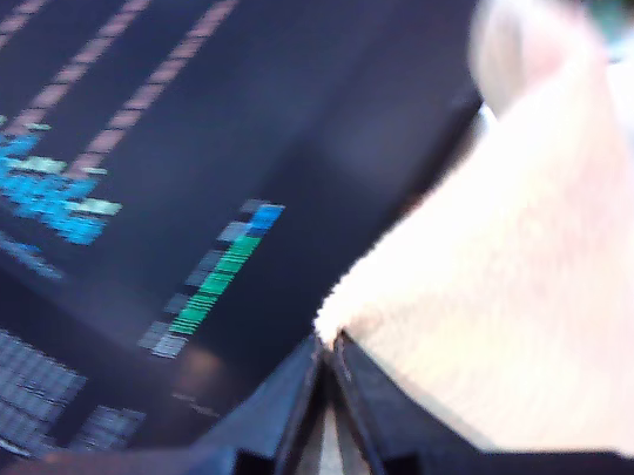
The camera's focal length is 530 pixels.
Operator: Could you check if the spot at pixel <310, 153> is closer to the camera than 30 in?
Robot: Yes.
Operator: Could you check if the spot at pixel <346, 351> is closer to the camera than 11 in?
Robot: Yes.
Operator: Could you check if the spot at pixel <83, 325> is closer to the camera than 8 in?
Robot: No.
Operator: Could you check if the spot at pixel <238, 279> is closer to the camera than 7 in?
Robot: No.
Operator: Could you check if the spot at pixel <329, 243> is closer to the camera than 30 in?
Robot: Yes.
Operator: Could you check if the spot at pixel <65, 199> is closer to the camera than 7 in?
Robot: No.
